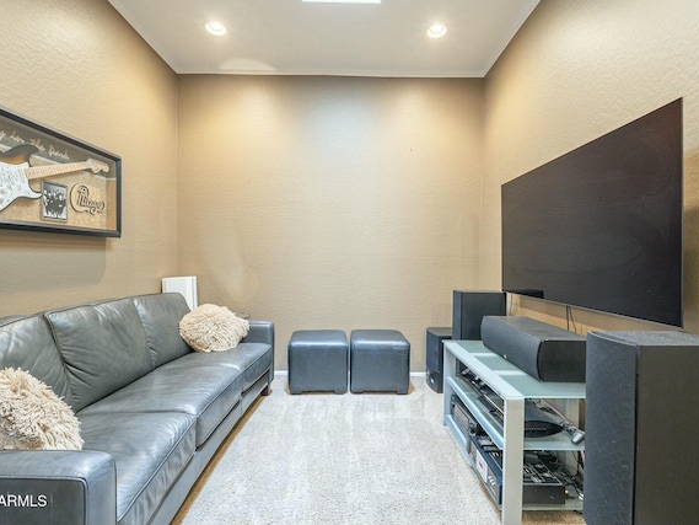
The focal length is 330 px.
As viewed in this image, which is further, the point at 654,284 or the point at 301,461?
the point at 301,461

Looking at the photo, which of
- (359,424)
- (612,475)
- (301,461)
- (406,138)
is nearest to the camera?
(612,475)

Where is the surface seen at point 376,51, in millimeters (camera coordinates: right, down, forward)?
(243, -1902, 2975)

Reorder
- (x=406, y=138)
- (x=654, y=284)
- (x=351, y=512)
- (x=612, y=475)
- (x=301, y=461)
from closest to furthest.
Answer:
(x=612, y=475)
(x=654, y=284)
(x=351, y=512)
(x=301, y=461)
(x=406, y=138)

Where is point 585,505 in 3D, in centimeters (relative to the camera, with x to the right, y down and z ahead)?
(80, 82, 111)

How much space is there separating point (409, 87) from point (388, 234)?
151 cm

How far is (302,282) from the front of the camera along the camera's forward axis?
3417mm

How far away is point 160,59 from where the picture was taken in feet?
10.2

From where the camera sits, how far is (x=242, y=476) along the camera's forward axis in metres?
1.81

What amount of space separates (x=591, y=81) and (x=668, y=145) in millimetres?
887

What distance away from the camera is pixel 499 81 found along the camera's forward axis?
9.88 ft

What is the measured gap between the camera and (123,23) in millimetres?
2592

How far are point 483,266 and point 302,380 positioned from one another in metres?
2.06

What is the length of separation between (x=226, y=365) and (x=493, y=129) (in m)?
3.08

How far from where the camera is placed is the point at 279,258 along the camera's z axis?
11.2ft

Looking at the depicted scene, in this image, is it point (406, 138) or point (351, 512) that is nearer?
point (351, 512)

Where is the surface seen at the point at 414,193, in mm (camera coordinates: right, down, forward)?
(671, -709, 3405)

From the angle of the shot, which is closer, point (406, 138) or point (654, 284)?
point (654, 284)

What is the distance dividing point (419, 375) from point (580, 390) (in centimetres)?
201

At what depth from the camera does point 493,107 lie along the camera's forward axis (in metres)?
3.14

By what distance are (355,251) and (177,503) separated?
2.42m

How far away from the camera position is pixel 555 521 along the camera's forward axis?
1524 millimetres

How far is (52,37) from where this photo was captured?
6.46ft
